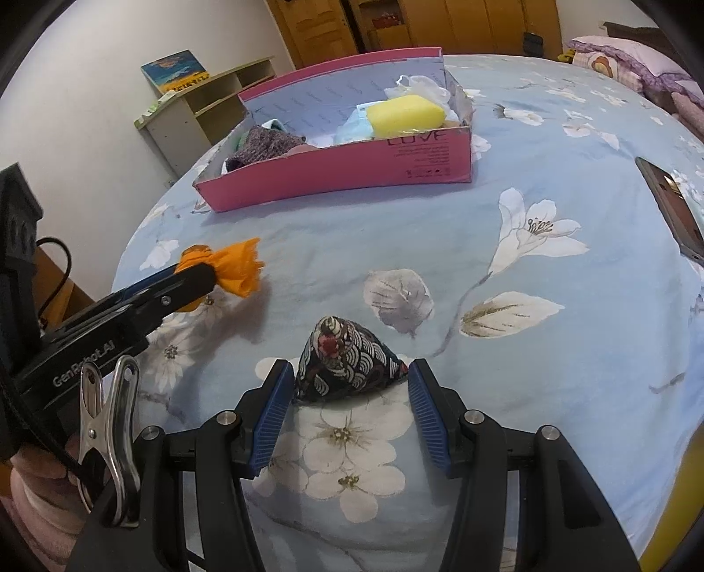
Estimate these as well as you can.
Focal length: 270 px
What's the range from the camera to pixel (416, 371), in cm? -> 10.6 centimeters
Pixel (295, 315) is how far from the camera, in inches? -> 6.3 inches
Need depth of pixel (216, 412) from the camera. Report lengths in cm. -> 12.6 centimeters
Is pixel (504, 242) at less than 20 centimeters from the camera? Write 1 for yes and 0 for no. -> 1
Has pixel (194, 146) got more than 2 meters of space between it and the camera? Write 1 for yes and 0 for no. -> 0
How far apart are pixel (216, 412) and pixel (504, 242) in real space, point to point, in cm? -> 19.8 centimeters
